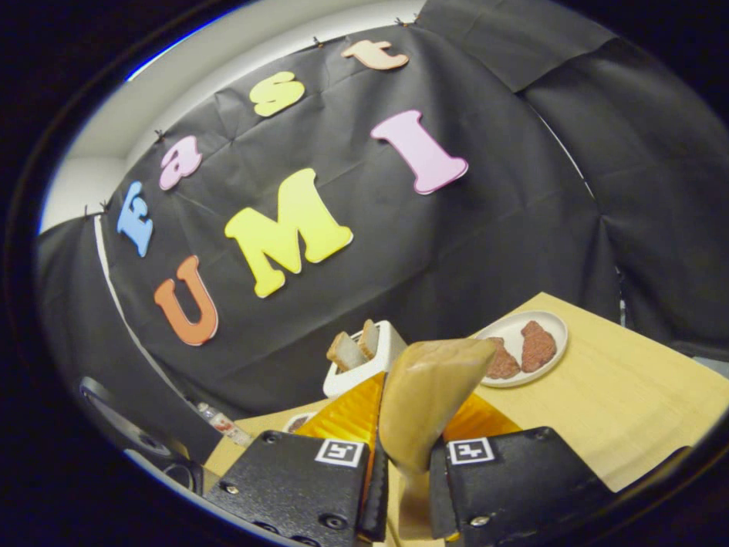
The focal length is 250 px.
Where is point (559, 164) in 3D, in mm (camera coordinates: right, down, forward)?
(578, -392, 520)

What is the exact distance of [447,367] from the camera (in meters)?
0.066

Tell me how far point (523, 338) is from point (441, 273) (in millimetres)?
295

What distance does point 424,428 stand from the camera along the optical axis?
2.58 inches

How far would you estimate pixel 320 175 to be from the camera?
672mm

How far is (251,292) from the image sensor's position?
725 millimetres

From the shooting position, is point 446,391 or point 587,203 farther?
point 587,203

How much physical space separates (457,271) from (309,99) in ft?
2.675

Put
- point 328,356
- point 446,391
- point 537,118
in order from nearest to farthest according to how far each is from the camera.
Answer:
point 446,391, point 328,356, point 537,118

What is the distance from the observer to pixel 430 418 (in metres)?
0.065

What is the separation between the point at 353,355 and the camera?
0.426m

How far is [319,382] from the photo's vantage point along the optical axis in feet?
2.341

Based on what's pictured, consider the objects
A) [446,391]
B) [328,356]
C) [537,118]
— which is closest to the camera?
[446,391]

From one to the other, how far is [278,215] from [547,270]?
2.669ft

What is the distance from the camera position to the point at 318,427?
0.085 m

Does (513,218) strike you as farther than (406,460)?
Yes

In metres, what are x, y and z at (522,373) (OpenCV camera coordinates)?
(0.248, 0.186, 0.313)

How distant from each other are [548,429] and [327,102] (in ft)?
3.105

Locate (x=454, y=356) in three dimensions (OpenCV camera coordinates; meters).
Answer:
(0.027, 0.029, 0.069)

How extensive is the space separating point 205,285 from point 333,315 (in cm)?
48.5

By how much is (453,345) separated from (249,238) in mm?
776

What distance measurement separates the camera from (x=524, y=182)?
1.821ft

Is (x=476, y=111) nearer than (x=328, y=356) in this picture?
No
